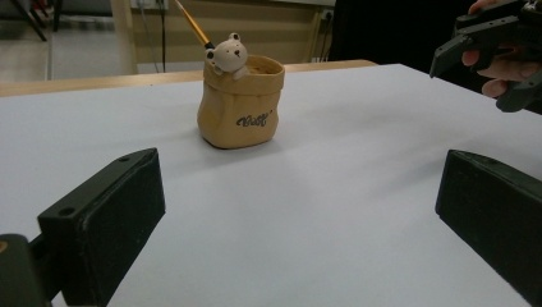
Looking at this photo, what's the depth of the point at x=139, y=97 in centimetres?
35.0 cm.

Which is closer: the pot at x=239, y=109, the point at x=413, y=239?
The point at x=413, y=239, it seems.

Can you tell if the point at x=327, y=26 is closer to the camera than the point at x=59, y=120? Write 1 for yes and 0 for no.
0

From this vantage point, how far off is the point at x=4, y=97 in centimetres?
It's 30.4 cm away.

Who is nearer to the camera, the point at x=233, y=279 or the point at x=324, y=214?
The point at x=233, y=279 is closest.

Find the real distance, not the image one, between the pot at x=239, y=109 and the point at x=324, y=214. Answer in centimetres.
I'd say 11.9 cm.

